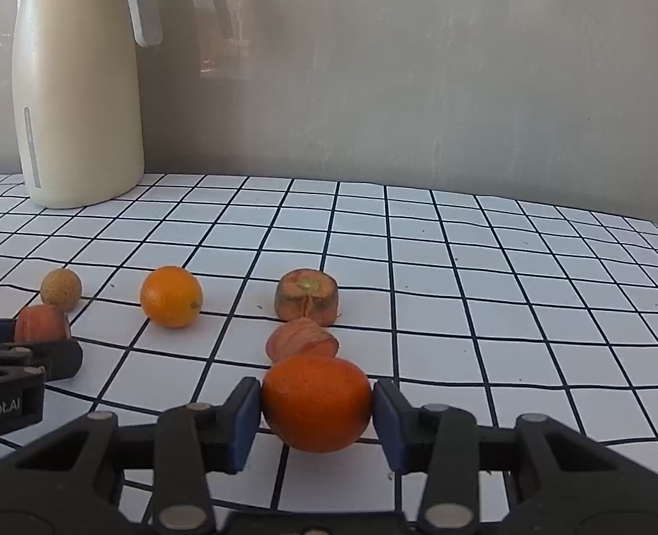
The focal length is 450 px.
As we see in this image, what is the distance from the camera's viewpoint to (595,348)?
0.791 ft

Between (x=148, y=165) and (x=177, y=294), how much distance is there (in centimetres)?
32.6

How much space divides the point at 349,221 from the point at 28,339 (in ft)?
0.867

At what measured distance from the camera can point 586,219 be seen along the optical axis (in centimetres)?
42.2

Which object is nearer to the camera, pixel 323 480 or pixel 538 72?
pixel 323 480

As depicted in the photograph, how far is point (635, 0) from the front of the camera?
348 millimetres

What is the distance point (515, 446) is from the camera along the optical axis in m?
0.082

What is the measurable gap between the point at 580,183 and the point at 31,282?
0.545 meters

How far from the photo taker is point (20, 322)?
18.3 centimetres

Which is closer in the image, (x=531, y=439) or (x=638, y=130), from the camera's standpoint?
(x=531, y=439)

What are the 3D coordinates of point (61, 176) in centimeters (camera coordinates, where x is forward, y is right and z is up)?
(35.8, -24.5, 8.5)

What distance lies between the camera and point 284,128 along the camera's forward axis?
0.466 m

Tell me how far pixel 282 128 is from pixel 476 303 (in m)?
0.292

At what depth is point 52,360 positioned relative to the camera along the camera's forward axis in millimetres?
172

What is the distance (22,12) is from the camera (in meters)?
0.298

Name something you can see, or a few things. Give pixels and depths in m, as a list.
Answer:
- orange [317,403]: 0.129 m

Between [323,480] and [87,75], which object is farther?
[87,75]

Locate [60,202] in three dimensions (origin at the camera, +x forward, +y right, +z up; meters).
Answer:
(0.371, -0.253, 0.063)
